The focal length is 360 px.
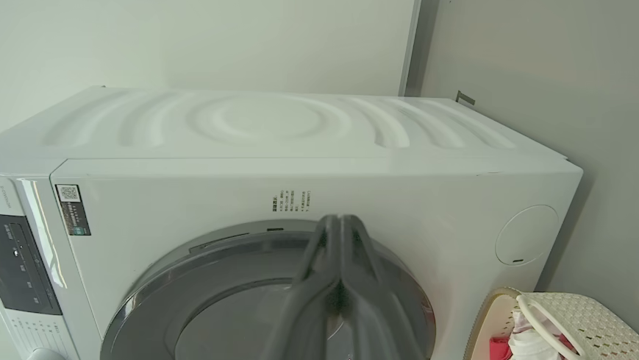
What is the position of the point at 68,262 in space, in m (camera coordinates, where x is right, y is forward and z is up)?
(-0.311, 0.440, -0.101)

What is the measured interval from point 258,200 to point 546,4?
642 mm

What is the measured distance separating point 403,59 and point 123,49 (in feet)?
2.373

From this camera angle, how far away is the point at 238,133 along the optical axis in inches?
22.26

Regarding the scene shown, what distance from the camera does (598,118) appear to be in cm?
56.4

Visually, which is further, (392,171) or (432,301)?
(432,301)

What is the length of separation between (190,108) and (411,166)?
418mm

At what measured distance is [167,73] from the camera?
982 mm

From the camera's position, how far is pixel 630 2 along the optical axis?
0.525 m

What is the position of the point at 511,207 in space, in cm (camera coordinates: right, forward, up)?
(26.1, 48.6, -3.6)

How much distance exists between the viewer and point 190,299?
46.1 cm

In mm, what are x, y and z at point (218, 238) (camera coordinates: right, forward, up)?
(-126, 445, -71)

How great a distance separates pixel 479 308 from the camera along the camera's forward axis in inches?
21.83

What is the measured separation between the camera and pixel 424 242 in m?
0.497

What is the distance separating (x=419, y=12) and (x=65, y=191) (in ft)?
2.958

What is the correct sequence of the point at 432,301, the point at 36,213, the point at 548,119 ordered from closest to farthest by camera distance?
the point at 36,213, the point at 432,301, the point at 548,119

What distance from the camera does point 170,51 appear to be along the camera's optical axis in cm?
96.0

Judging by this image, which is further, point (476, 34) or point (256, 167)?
point (476, 34)

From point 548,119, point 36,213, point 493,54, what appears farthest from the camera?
point 493,54

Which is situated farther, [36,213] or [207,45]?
[207,45]

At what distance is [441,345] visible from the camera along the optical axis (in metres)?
0.580

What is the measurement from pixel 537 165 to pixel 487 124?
0.242 m

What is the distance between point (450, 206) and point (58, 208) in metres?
0.475
